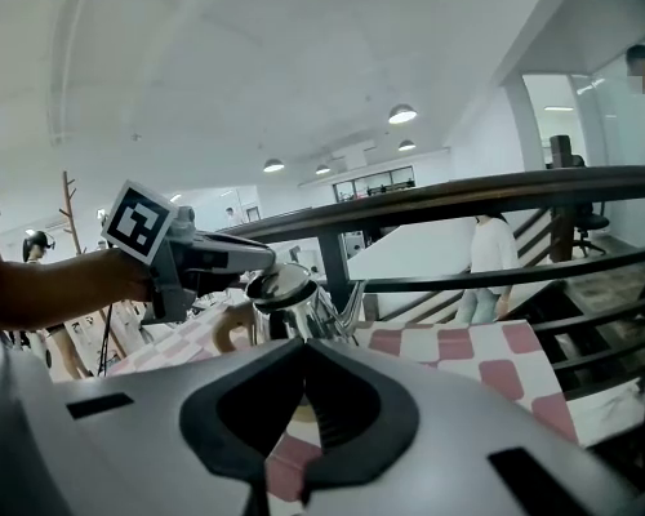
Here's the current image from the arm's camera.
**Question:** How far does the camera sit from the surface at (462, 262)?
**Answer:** The surface at (462, 262) sits about 165.9 centimetres away.

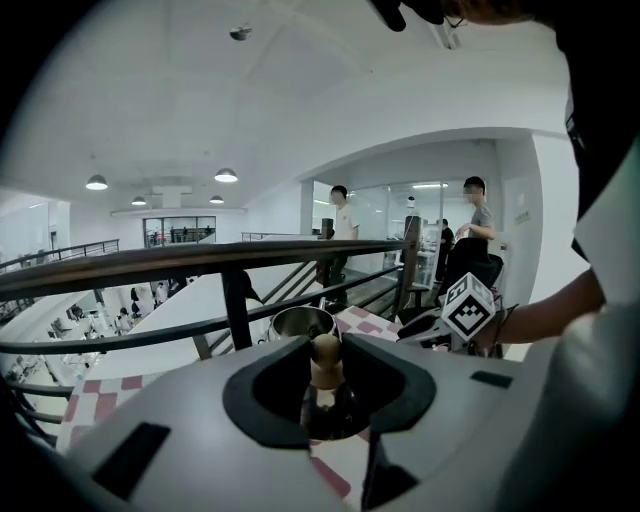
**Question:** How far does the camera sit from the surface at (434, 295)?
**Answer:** The surface at (434, 295) sits about 258.3 centimetres away.

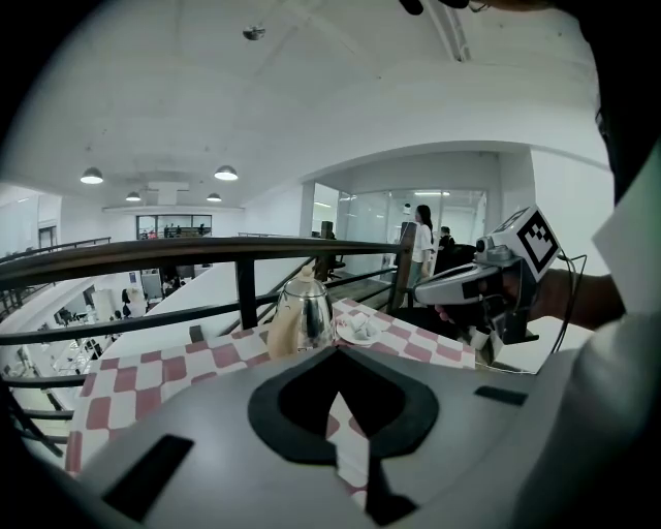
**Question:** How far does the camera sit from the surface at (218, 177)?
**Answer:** The surface at (218, 177) sits about 281.9 centimetres away.

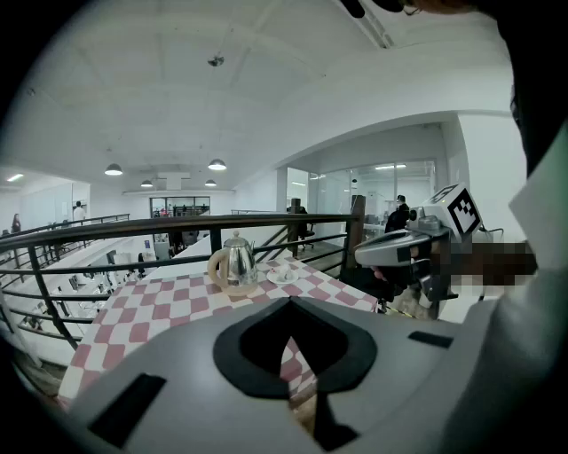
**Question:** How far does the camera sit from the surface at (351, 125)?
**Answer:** The surface at (351, 125) sits about 141.2 centimetres away.

